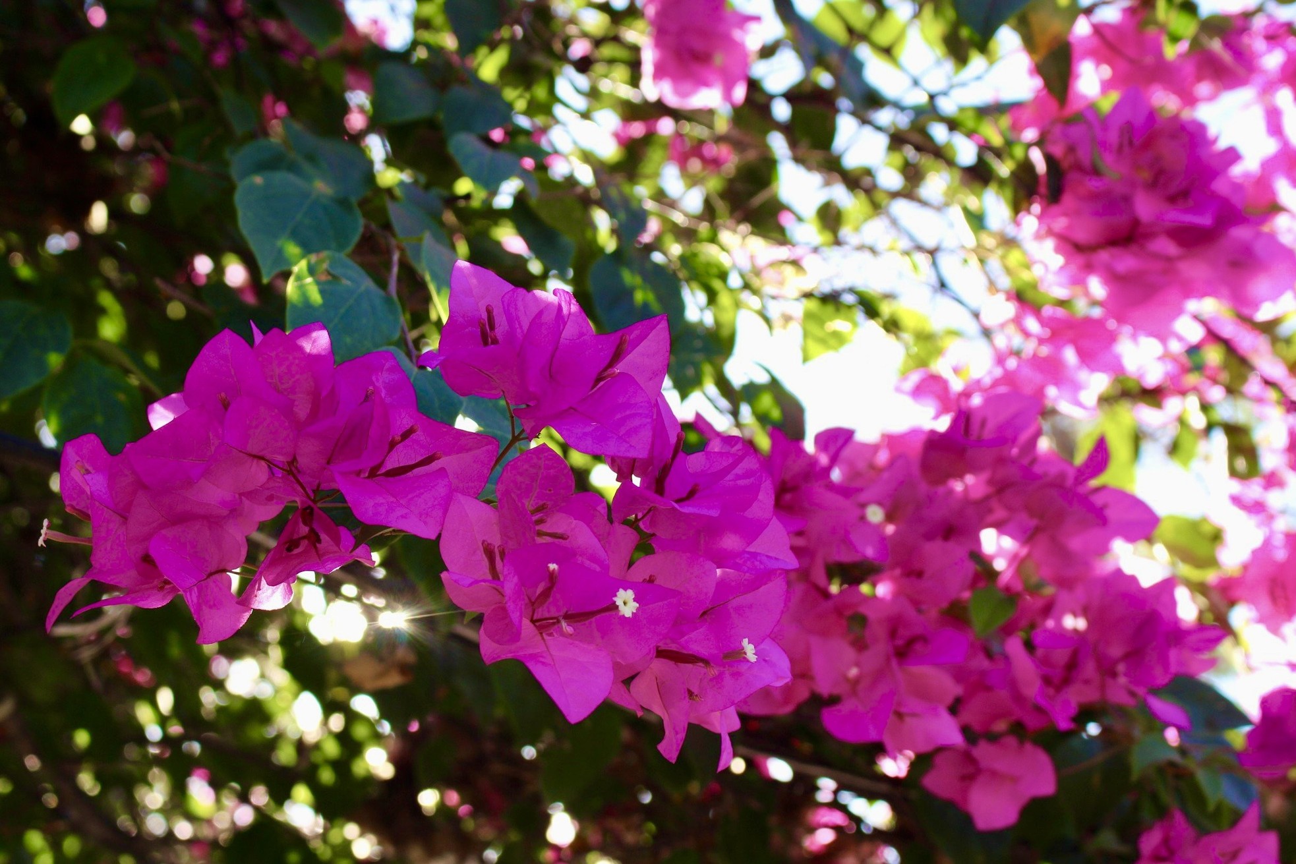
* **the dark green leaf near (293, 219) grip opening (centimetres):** 3.4
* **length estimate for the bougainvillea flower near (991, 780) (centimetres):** 4.5
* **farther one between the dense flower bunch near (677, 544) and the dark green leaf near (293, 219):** dark green leaf
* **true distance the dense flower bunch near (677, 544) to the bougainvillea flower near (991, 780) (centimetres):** 21.3
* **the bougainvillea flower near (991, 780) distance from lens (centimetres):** 47.8
